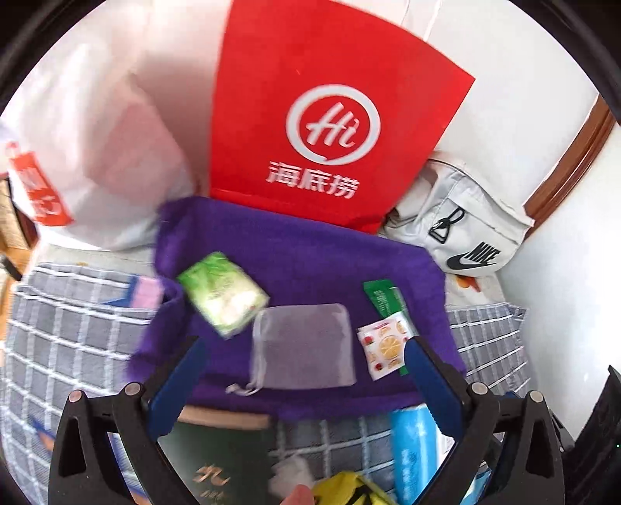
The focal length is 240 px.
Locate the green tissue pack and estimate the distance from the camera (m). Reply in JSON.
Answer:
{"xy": [223, 291], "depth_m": 0.206}

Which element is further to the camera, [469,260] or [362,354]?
[469,260]

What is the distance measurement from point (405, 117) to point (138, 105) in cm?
23.7

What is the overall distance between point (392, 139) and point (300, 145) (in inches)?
3.53

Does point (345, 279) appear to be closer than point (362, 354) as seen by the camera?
No

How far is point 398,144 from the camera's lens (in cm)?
20.1

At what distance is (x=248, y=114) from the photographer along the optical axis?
0.17m

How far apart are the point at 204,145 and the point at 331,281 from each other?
0.800ft

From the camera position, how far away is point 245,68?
0.444 feet

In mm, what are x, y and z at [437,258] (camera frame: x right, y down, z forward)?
(205, -19, 335)

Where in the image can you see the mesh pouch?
[303, 345]

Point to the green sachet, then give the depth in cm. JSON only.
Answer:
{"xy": [382, 297], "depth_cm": 28.8}

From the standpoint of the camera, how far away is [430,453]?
14.9cm

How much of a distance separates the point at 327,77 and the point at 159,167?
0.562 ft

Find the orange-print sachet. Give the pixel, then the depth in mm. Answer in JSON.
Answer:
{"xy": [385, 345], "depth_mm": 250}

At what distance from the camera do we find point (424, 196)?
293mm

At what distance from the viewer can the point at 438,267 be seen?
31.3 cm

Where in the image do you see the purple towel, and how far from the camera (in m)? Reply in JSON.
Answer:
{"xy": [303, 264], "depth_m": 0.282}

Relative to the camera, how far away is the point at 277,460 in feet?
0.54

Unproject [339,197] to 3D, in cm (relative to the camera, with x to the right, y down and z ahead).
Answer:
(3.6, -8.2, 26.0)

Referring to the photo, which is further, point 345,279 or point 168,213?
point 345,279

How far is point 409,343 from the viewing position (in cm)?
10.3
